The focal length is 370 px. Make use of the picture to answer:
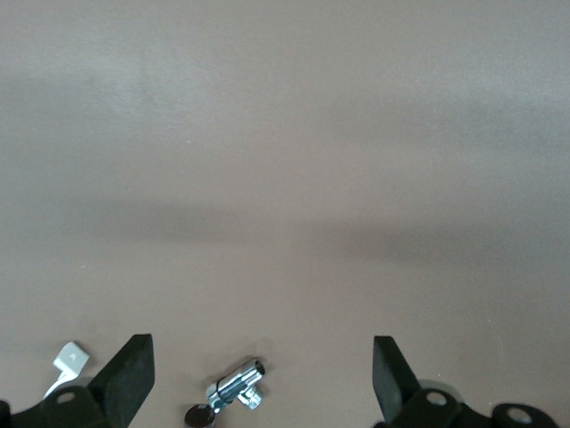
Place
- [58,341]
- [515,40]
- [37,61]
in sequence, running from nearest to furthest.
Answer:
[515,40], [37,61], [58,341]

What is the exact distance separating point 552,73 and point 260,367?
333mm

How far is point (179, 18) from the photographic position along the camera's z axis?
0.885 ft

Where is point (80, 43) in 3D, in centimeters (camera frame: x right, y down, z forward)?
(-15.4, -12.8, 27.9)

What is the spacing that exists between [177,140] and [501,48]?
0.25 meters

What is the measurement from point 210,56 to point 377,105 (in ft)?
0.42

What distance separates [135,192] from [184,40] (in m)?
0.13

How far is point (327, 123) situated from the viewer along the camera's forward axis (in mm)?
284

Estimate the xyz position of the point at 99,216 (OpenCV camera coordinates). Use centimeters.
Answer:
(-15.9, 0.3, 31.8)

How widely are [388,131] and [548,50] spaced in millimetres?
121

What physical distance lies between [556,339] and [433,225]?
6.25 inches

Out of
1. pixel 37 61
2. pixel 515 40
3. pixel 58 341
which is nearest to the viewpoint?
pixel 515 40

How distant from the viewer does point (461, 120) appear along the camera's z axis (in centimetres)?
27.7

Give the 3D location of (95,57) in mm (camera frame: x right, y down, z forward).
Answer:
(-143, -119, 281)

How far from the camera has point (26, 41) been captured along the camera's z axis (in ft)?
0.92

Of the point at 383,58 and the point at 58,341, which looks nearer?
the point at 383,58

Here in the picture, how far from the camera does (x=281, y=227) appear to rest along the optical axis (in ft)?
1.02

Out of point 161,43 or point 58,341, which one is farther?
point 58,341

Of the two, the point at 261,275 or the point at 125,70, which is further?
the point at 261,275

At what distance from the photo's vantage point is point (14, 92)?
11.51 inches

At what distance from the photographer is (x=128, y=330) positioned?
0.35m

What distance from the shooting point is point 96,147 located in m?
0.30

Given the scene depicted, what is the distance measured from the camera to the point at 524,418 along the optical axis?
0.306ft
